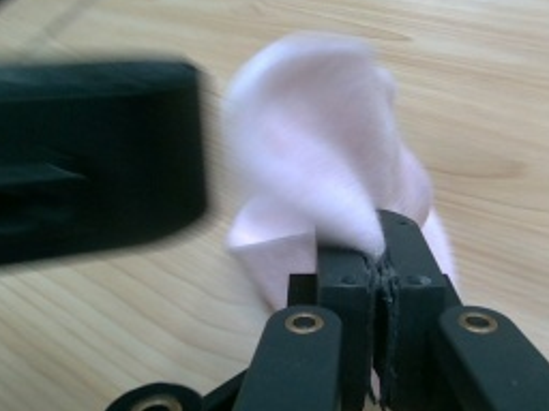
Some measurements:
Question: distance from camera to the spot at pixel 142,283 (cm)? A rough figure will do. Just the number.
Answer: 18

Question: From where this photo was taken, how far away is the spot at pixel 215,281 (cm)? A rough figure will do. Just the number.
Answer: 18

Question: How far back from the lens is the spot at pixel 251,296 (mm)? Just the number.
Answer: 168

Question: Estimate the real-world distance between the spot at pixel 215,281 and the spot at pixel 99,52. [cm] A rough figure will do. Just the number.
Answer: 18

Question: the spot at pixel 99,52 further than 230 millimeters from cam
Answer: yes

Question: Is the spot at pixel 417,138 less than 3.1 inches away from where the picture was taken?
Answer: no

